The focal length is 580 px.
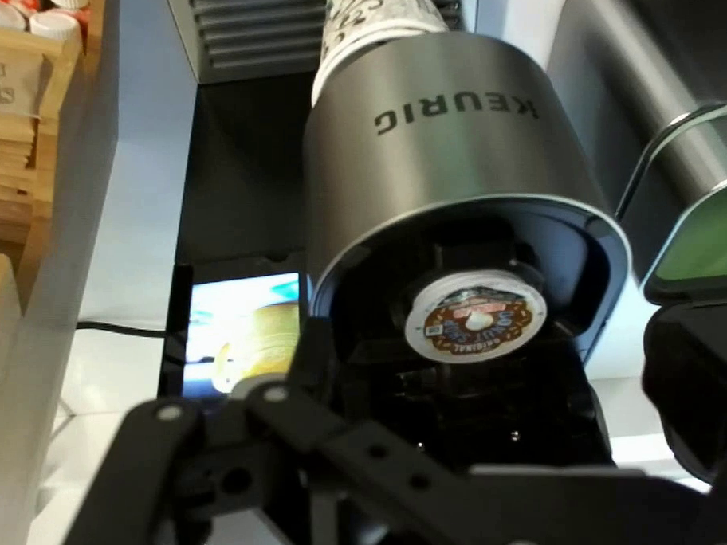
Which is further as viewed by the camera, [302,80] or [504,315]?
[302,80]

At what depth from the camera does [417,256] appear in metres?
0.20

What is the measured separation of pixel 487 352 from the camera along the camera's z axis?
0.747 feet

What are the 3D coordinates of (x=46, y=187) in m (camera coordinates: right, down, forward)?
(-0.142, -0.038, 0.266)

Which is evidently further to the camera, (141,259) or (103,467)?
(141,259)

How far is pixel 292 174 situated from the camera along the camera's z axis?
1.187ft

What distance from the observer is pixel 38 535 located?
2.691 feet

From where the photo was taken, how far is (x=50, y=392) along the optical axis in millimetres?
320

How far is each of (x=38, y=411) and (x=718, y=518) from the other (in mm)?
301

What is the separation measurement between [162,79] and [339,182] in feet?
1.03

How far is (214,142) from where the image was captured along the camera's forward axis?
0.38 meters

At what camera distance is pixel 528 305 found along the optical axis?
0.21 meters

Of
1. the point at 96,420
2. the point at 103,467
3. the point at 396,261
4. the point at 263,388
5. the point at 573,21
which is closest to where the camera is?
the point at 103,467

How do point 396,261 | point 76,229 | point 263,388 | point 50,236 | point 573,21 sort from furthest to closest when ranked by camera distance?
1. point 573,21
2. point 76,229
3. point 50,236
4. point 396,261
5. point 263,388

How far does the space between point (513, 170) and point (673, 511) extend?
11.7 centimetres

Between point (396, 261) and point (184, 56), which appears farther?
point (184, 56)

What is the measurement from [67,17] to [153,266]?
0.30 meters

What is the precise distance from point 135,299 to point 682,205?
56.7 centimetres

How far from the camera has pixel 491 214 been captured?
0.625ft

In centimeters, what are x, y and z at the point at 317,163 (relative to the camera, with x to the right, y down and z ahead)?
(-1.8, -4.2, 22.7)

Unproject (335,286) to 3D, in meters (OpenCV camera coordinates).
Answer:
(-0.009, 0.005, 0.201)

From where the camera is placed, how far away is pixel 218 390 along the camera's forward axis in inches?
10.81

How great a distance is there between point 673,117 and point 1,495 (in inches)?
14.77
